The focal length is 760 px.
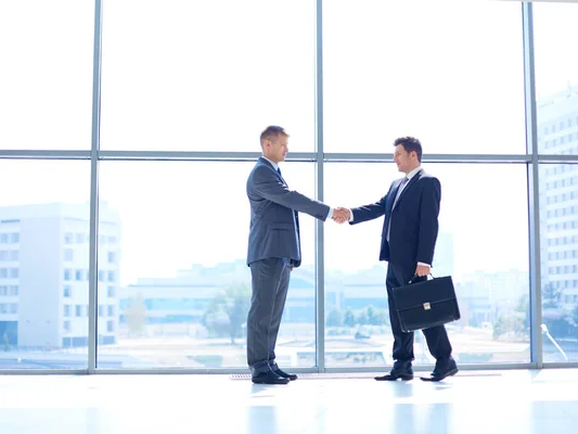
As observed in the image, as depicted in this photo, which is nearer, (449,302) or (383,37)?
(449,302)

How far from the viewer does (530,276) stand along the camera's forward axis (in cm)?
504

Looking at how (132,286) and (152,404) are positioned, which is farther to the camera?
(132,286)

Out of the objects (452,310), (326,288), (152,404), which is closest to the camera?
(152,404)

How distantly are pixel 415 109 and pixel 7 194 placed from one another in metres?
2.72

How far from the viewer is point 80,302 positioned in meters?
4.85

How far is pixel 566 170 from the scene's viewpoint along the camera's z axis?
511 cm

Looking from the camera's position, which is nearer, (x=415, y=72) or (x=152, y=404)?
(x=152, y=404)

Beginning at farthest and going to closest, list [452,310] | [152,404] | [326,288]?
[326,288], [452,310], [152,404]

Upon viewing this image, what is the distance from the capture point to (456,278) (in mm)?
5053

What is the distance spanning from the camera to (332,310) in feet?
16.2

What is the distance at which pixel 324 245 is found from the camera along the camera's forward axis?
4.93m

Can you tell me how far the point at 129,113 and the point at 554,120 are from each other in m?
2.82

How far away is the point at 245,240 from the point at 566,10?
8.79 feet

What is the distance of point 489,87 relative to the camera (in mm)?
5118

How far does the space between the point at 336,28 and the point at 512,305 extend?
217 cm

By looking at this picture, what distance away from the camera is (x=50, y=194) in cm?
488

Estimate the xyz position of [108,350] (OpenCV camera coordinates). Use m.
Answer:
(-1.15, 0.85, 4.86)

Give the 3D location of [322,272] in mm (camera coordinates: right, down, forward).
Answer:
(215, 357, 4882)

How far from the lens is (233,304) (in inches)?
194

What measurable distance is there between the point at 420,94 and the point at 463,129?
1.21 ft

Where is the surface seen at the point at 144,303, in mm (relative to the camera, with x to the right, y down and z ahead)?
(-924, 552, 4895)

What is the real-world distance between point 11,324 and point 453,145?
3.08 meters
